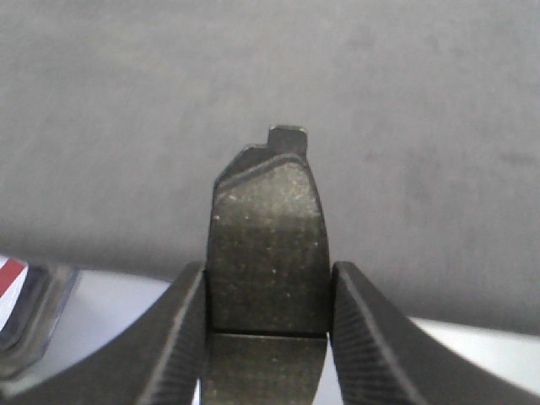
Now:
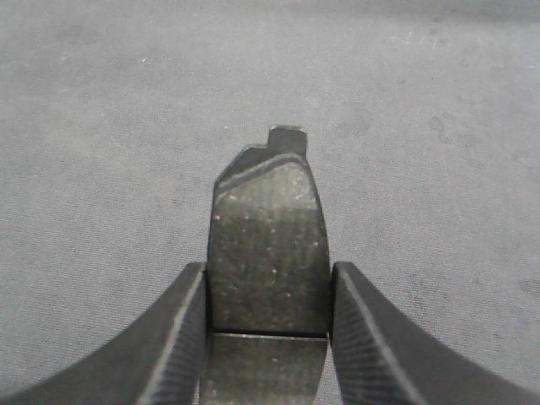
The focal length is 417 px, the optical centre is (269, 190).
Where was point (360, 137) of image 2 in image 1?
[365, 53]
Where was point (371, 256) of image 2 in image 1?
[375, 139]
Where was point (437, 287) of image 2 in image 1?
[430, 160]
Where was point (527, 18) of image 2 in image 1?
out of view
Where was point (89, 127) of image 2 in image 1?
[131, 47]
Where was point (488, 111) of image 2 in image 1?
[475, 33]
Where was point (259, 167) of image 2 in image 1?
moved
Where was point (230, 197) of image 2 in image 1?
moved
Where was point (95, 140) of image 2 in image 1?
[137, 56]
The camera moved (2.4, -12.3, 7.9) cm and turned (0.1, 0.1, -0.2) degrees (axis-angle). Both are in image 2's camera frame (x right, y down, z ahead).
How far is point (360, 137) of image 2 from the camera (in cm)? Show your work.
Match in image 1: (365, 53)
Lens distortion: small
Corrected for the turn = (365, 53) rotated by (-0.1, -0.1, 0.2) degrees = (365, 54)
Parallax in y = 54 - 137 = -83 px
Pixels from centre = 54 - 190 = -136 px
Depth = (focal length * move down - pixels from centre * move ahead) / parallax = (417 * (-12.3) - (-136) * 7.9) / (-83) = (-5129.1 - (-1074.4)) / (-83) = -4054.7 / (-83) = 48.9 cm
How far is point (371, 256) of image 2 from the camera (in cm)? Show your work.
Match in image 1: (375, 139)
Lens distortion: small
Corrected for the turn = (375, 139) rotated by (-0.1, -0.1, 0.2) degrees = (374, 140)
Parallax in y = 140 - 256 = -116 px
Pixels from centre = 140 - 190 = -50 px
Depth = (focal length * move down - pixels from centre * move ahead) / parallax = (417 * (-12.3) - (-50) * 7.9) / (-116) = (-5129.1 - (-395)) / (-116) = -4734.1 / (-116) = 40.8 cm
